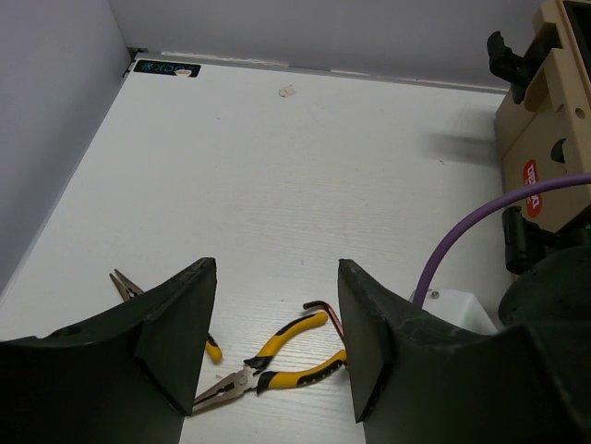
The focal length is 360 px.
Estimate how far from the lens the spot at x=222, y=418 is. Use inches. 13.5 inches.
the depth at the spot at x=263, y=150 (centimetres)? It's about 52.2 centimetres away.
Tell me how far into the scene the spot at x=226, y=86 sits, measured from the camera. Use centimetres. Depth: 59.5 centimetres.
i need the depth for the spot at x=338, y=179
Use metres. Its depth is about 0.497 metres.
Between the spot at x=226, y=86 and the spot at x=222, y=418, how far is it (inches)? It comes to 19.1 inches.
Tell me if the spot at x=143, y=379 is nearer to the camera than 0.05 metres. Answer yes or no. No.
